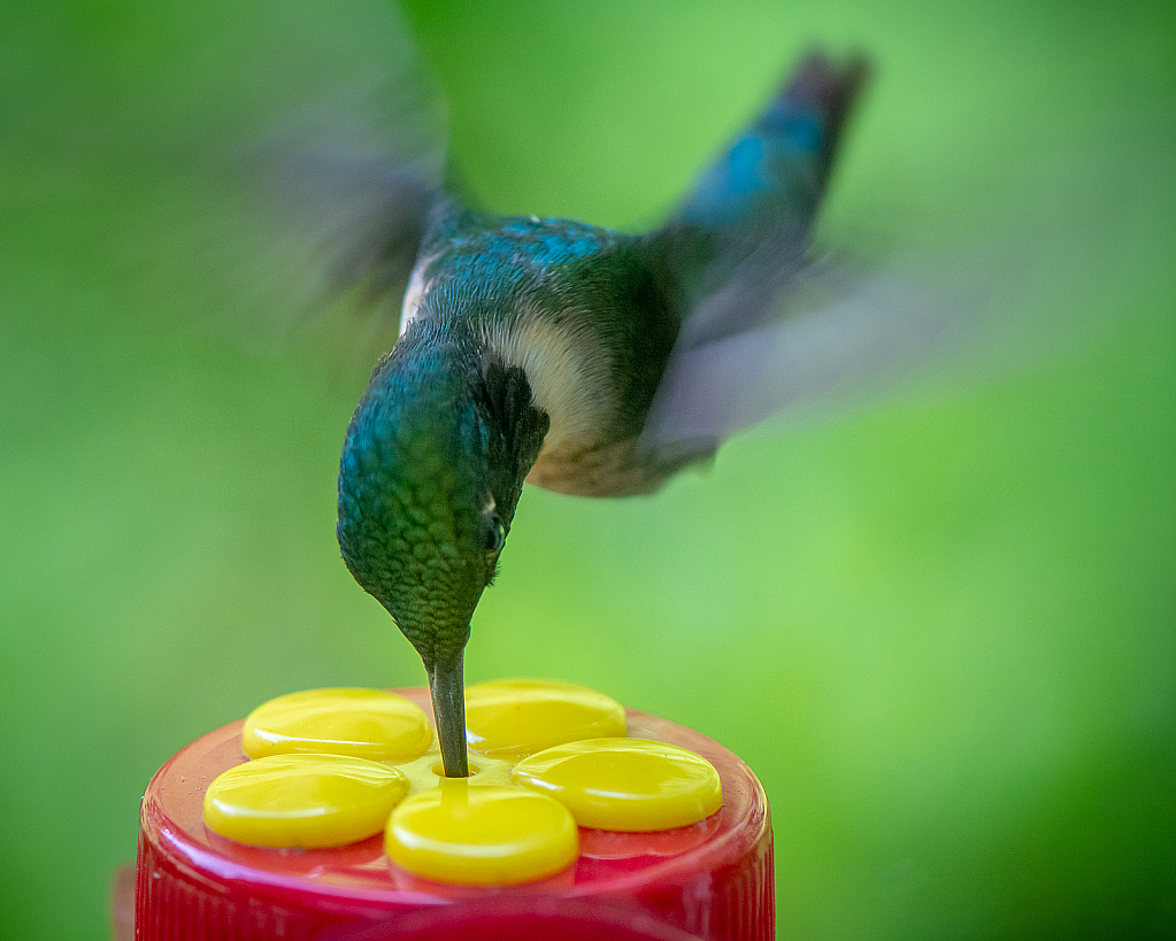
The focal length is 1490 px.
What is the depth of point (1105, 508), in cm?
14.0
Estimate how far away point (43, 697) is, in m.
0.147
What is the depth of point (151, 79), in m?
0.119
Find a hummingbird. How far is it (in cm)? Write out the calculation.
Pixel: (566, 363)
Endpoints: (354, 575), (860, 58)
Apparent span = sqrt((860 - 354)**2 + (575 - 58)**2) = 723 px
True span ~ 5.4 cm
Depth = focal length * true span / apparent span = 1490 * 5.4 / 723 = 11.1 cm
